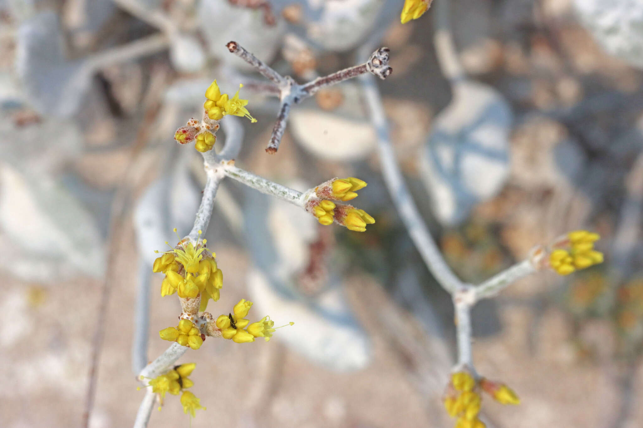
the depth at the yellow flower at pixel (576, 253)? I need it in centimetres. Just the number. 8.3
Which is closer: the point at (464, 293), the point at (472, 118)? point at (464, 293)
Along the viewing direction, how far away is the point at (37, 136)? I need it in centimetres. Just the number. 11.9
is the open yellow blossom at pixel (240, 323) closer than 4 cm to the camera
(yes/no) No.
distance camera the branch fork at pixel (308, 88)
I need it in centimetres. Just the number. 7.5
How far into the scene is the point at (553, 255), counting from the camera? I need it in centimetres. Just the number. 8.3
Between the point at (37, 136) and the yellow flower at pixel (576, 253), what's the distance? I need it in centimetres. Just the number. 8.2
